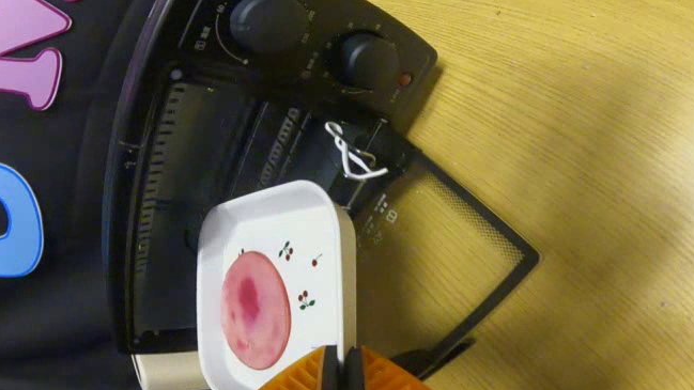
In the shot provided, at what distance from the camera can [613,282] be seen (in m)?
0.147

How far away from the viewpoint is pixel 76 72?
424mm

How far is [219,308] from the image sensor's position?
23.0 centimetres

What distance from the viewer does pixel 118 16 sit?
416mm

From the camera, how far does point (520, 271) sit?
18.7 cm

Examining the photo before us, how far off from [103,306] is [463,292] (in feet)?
2.703

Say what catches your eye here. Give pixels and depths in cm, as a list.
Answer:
- wooden bench (618,131): 15.0 cm

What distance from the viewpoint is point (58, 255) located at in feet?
1.767

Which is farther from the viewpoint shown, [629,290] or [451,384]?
[451,384]

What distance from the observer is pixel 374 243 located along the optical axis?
0.907 feet

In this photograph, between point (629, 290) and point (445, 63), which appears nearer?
point (629, 290)

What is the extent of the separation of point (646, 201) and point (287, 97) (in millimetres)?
207

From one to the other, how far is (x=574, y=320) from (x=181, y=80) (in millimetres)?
255

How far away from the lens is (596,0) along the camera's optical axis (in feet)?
0.484

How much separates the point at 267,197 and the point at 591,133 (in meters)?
0.192

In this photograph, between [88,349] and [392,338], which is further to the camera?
[88,349]

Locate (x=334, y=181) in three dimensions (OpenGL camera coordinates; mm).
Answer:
(-8, 11, -231)

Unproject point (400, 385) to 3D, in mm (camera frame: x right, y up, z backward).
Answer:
(19, -76, -104)
